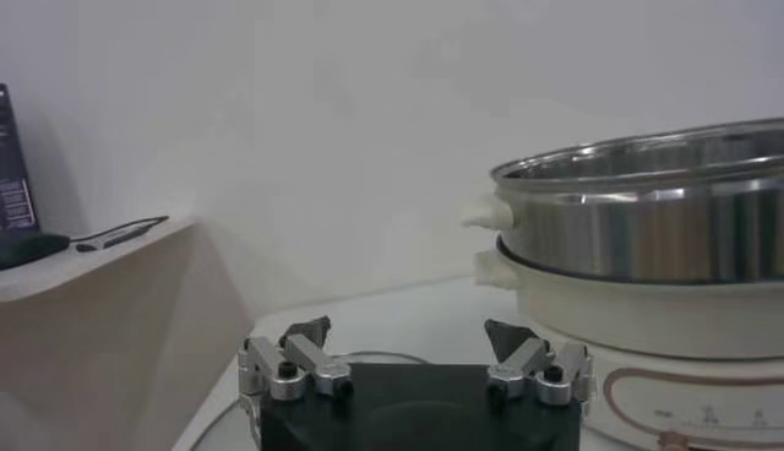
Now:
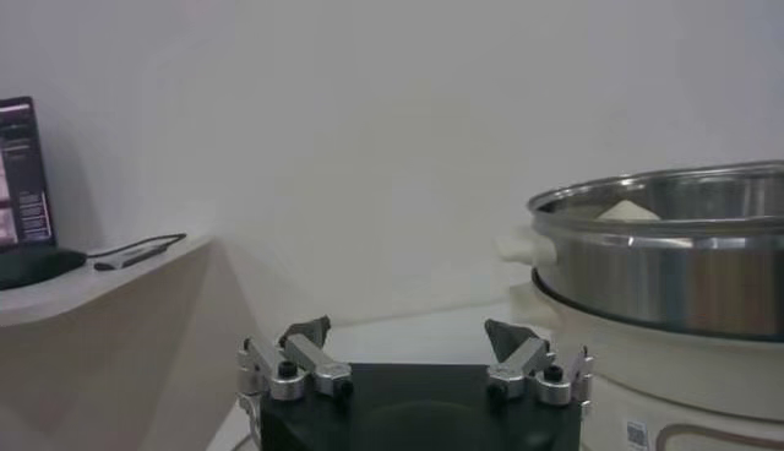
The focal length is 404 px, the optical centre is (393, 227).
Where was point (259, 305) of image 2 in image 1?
[245, 286]
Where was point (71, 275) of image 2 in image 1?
[54, 257]
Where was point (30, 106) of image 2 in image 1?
[4, 93]
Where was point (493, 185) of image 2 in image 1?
[471, 160]
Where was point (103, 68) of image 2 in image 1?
[77, 52]
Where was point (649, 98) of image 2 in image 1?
[623, 69]
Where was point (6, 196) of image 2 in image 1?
out of view
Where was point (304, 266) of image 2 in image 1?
[288, 246]
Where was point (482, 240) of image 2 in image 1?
[462, 215]
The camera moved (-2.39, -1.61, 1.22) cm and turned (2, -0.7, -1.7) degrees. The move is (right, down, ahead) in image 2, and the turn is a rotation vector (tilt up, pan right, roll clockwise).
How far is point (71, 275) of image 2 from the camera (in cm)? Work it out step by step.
In image 1: (54, 257)
Lens distortion: small
Without the rotation = (54, 257) rotated by (-2, 0.7, 1.7) degrees = (60, 261)
Disparity in y = 261 - 275 = -14 px
Pixels from centre = 261 - 227 = 34 px
Depth = (focal length × move down - pixels from centre × move ahead) / disparity = (404 × (-1.61) - 34 × 1.22) / (-14) = (-650.44 - 41.48) / (-14) = -691.92 / (-14) = 49.4 cm
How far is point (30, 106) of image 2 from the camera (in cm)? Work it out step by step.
In image 1: (4, 93)
Lens distortion: small
Without the rotation = (4, 93) rotated by (-2, 0.7, 1.7) degrees = (22, 99)
Disparity in x = 22 - 30 = -8 px, too small to triangulate
Depth by eye ≈ 65.6 cm
